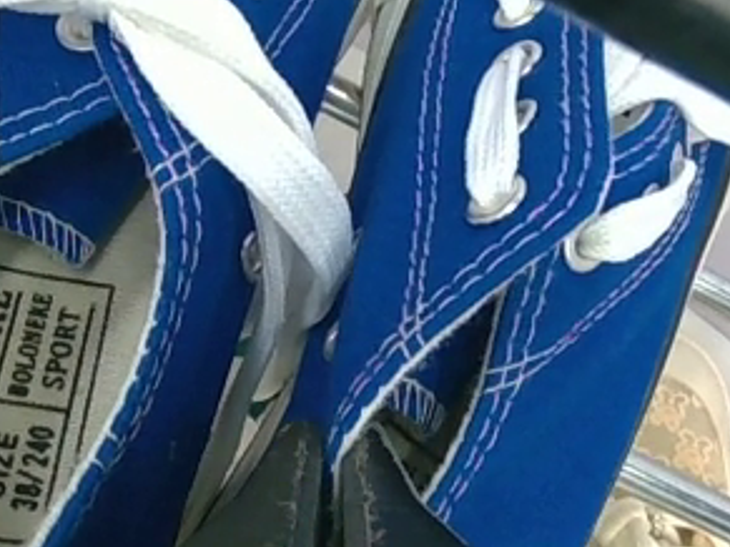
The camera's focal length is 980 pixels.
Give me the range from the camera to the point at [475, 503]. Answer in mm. Roughly 139 millimetres.
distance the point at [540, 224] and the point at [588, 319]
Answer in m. Estimated: 0.019 metres.
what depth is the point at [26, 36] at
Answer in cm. The camera is 14.9 centimetres from the point at [26, 36].
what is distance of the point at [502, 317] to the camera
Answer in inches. About 5.8 inches from the camera.
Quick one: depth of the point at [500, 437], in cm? It's about 14.3 centimetres away.
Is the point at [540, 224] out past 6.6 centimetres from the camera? yes
